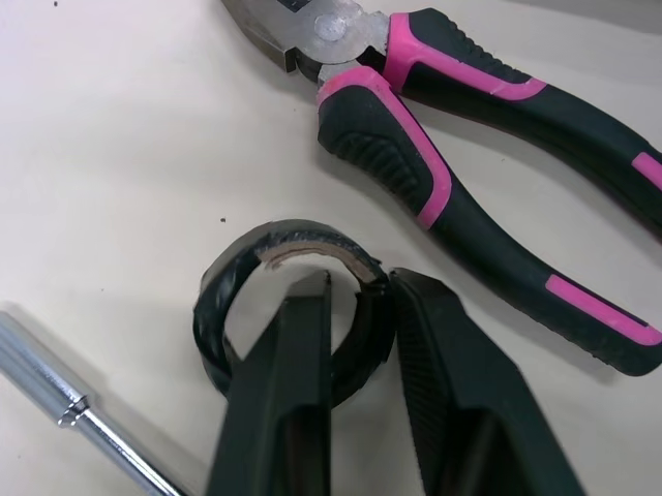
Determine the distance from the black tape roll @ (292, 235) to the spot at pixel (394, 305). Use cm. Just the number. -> 2.9
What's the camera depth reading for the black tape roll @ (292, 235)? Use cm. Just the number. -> 9.3
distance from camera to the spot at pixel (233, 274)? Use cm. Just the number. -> 9.0
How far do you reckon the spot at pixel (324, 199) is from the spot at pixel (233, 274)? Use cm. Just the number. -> 3.3
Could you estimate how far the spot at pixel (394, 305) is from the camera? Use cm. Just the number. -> 9.6
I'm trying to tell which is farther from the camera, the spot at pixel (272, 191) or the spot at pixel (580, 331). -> spot at pixel (272, 191)
